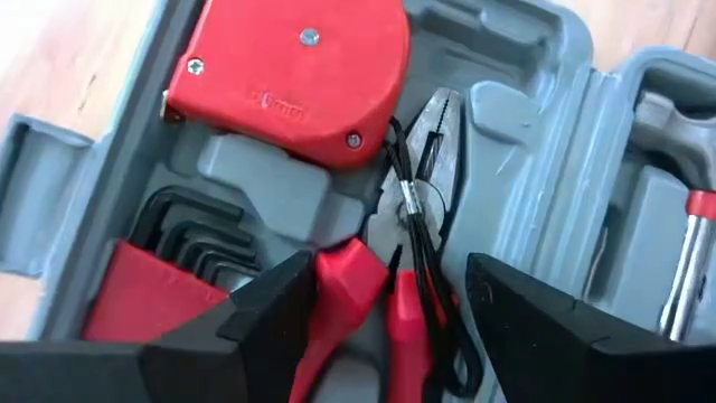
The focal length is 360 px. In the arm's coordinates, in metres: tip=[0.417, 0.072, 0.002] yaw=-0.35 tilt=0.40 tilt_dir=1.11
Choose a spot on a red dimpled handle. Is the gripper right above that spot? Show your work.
Red dimpled handle: at (411, 357)
Going straight down, the gripper lands at: (394, 268)
Offset right in the picture ≈ 0.003 m
Offset up in the picture ≈ -0.022 m
Picture right, in the arm's axes = (cos(yaw), sin(yaw)) = (cos(-0.35), sin(-0.35)) = (0.939, -0.343)
Picture up, in the arm's axes = (-sin(yaw), cos(yaw)) = (0.343, 0.939)
Move = offset right · picture right + offset up · picture up = 0.003 · (0.939, -0.343) + (-0.022) · (0.343, 0.939) = (-0.005, -0.022) m
New position = tip + move = (0.417, 0.072) + (-0.005, -0.022) = (0.412, 0.050) m
Distance to move = √((-0.005)² + (-0.022)²) = 0.023 m
Lined up (within 0.02 m)? 0.023 ≥ 0.02, so no
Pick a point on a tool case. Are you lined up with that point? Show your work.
Tool case: at (571, 200)
Going straight down, the gripper lands at: (394, 268)
Offset right in the picture ≈ 0.047 m
Offset up in the picture ≈ 0.019 m
Picture right, in the arm's axes = (cos(yaw), sin(yaw)) = (cos(-0.35), sin(-0.35)) = (0.939, -0.343)
Picture up, in the arm's axes = (-sin(yaw), cos(yaw)) = (0.343, 0.939)
Move = offset right · picture right + offset up · picture up = 0.047 · (0.939, -0.343) + 0.019 · (0.343, 0.939) = (0.051, 0.002) m
New position = tip + move = (0.417, 0.072) + (0.051, 0.002) = (0.468, 0.074) m
Distance to move = √(0.051² + 0.002²) = 0.051 m
Lined up (within 0.02 m)? 0.051 ≥ 0.02, so no
